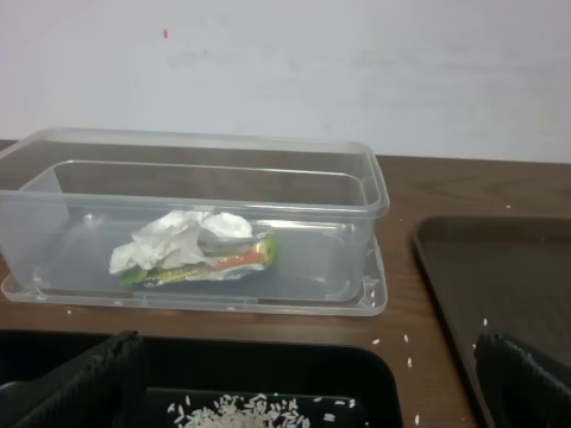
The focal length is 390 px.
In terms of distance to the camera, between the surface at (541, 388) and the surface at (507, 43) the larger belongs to the surface at (507, 43).
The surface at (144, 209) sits 29.1 cm from the camera.
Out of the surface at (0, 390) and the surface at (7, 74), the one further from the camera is the surface at (7, 74).
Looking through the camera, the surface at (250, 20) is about 53.0 cm away.
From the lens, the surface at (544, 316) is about 31.3 cm away.
